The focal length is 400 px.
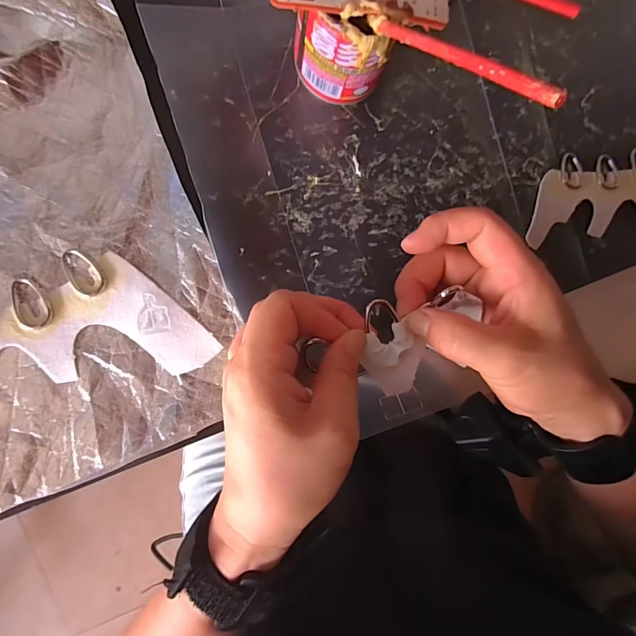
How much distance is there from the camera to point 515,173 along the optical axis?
0.980 ft

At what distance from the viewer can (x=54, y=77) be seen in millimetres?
263

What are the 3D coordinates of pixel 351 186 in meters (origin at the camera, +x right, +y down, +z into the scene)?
(0.024, -0.094, 0.286)

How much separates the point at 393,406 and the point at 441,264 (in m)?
0.117

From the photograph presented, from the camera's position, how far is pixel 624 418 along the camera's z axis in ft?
0.624

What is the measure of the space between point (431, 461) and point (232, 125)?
0.323m

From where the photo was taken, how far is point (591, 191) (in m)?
0.305

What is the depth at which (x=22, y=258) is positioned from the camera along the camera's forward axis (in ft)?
0.851

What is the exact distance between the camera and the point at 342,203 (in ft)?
0.936

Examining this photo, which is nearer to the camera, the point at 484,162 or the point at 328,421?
the point at 328,421

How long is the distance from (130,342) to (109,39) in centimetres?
19.8

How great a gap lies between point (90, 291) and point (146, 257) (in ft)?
0.134

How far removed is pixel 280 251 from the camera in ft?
0.908

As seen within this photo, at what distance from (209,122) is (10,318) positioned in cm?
17.7

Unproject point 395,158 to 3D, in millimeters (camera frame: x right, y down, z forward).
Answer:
(58, -117, 291)

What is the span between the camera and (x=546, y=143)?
30.3cm

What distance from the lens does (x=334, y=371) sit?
0.185m

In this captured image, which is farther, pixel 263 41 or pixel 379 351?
pixel 263 41

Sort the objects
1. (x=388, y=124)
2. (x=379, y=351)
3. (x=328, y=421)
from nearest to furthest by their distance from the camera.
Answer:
(x=328, y=421), (x=379, y=351), (x=388, y=124)

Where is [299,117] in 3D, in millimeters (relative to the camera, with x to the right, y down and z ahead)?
(-13, -142, 283)

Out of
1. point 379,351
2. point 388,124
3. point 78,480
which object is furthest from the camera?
point 388,124

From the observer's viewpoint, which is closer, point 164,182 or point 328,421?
point 328,421

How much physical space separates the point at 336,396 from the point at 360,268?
0.132 metres
